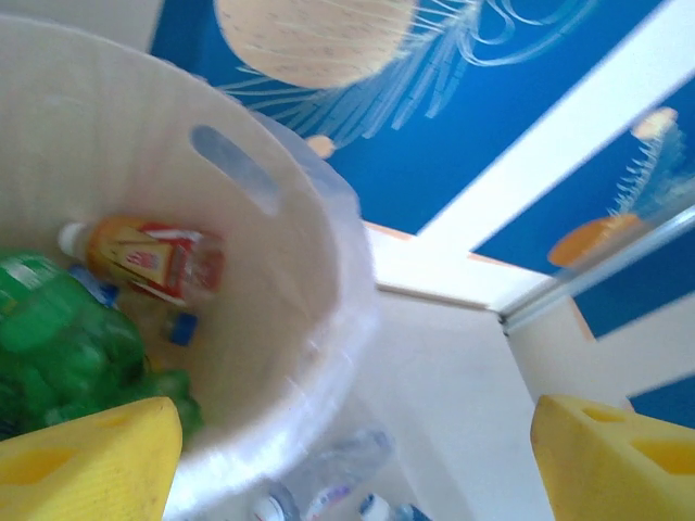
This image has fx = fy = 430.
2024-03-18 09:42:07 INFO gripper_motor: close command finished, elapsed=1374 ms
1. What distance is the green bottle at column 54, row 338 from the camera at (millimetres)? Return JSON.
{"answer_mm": 265}
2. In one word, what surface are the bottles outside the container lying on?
Floor
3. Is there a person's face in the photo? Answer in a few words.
No, there isn't.
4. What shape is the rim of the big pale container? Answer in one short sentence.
The rim is rounded.
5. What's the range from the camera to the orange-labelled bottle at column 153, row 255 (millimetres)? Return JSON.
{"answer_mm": 319}
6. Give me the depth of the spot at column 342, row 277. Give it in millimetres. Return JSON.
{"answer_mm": 255}
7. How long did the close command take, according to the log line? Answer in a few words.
1374 ms
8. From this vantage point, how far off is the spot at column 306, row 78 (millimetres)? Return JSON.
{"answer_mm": 412}
